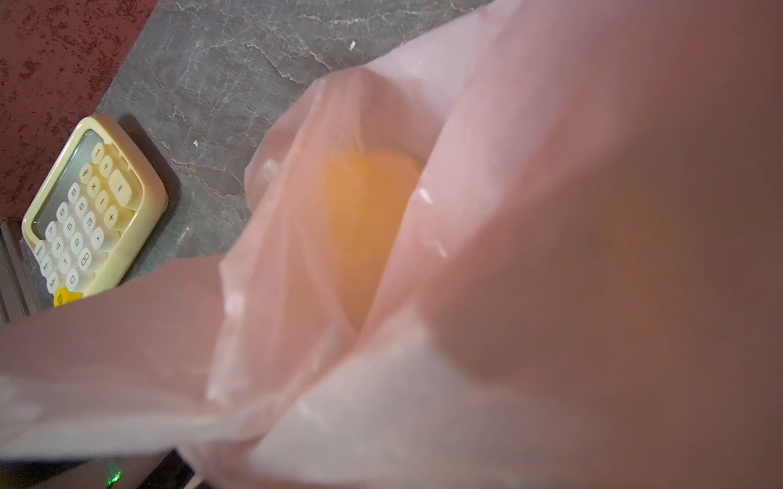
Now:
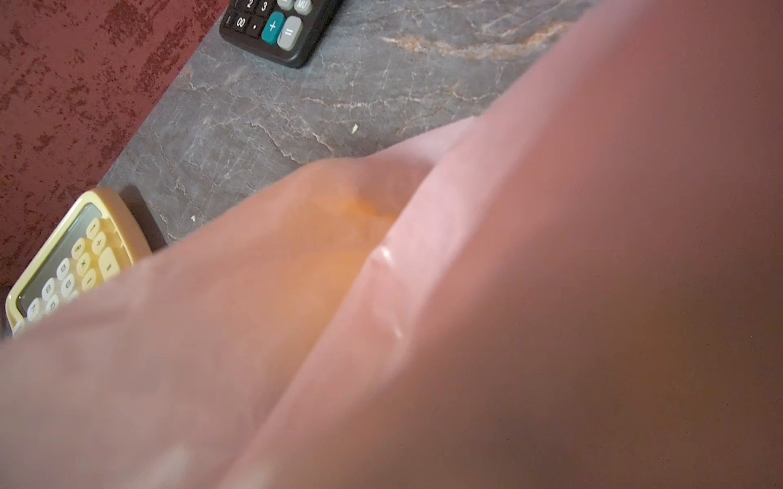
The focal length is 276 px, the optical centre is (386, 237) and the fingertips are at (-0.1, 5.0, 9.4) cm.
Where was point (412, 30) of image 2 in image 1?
out of view
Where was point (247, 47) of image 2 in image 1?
out of view
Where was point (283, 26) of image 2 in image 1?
out of view
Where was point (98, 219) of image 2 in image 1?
[101, 144]
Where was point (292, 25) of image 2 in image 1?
out of view
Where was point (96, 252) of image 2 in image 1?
[105, 174]
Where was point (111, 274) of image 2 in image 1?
[124, 194]
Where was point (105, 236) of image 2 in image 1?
[112, 159]
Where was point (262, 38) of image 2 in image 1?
out of view
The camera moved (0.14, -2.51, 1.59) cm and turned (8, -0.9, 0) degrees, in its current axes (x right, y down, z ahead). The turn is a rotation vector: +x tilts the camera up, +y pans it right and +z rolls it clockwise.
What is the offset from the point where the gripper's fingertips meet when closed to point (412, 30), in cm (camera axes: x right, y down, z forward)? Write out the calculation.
Match in image 1: out of view, so can't triangulate
Depth ≈ 18.3 cm
Right of the camera ≈ 1.7 cm
Down from the camera ≈ -12.9 cm
From the fingertips = (right, down, depth) − fingertips = (1.7, -12.9, 18.3) − (-0.1, 5.0, 9.4) = (1.8, -17.9, 8.9) cm
Would closing now pinch that exact spot? no
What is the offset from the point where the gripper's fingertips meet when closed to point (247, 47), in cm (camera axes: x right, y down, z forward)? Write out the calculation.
Match in image 1: out of view, so can't triangulate
Depth ≈ 22.8 cm
Right of the camera ≈ -11.5 cm
Down from the camera ≈ -14.8 cm
From the fingertips = (right, down, depth) − fingertips = (-11.5, -14.8, 22.8) − (-0.1, 5.0, 9.4) = (-11.4, -19.8, 13.4) cm
Would closing now pinch that exact spot? no
